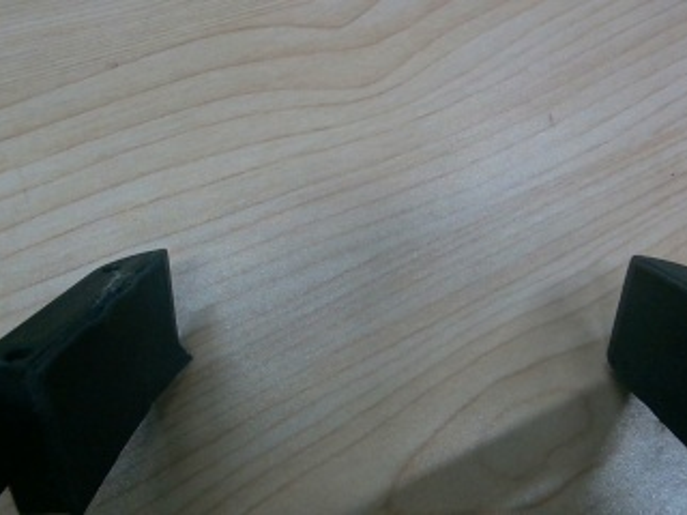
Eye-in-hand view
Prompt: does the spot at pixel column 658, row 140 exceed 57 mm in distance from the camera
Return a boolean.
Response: True

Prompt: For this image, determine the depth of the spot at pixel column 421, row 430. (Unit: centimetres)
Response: 9.0 cm

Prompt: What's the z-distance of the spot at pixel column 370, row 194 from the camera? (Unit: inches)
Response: 4.5 in

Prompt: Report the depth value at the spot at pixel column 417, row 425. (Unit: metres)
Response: 0.090 m

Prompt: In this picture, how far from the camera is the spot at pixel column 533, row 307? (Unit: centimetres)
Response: 10.0 cm

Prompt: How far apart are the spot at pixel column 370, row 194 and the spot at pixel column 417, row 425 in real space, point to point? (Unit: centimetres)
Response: 5.4 cm

